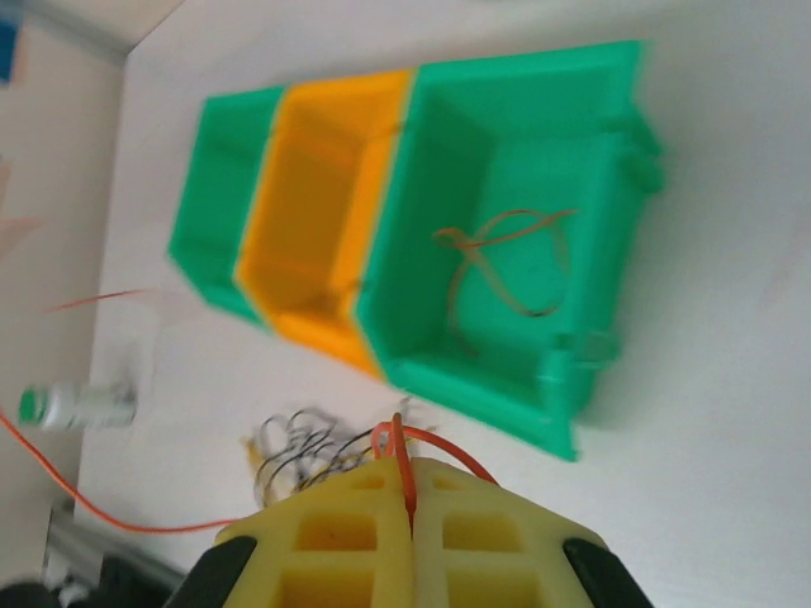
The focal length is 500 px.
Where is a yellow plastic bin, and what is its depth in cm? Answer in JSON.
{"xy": [336, 133], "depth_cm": 37.3}
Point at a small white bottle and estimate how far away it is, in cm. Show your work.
Pixel: (57, 405)
Endpoints: (77, 383), (77, 427)
Apparent size = 427 - 383 = 44 px
Physical size ≈ 5.0 cm
Depth = focal length × physical size / apparent size = 500 × 5.0 / 44 = 56.8 cm
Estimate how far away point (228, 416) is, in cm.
47.4
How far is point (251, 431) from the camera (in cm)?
44.8
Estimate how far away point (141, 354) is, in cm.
61.3
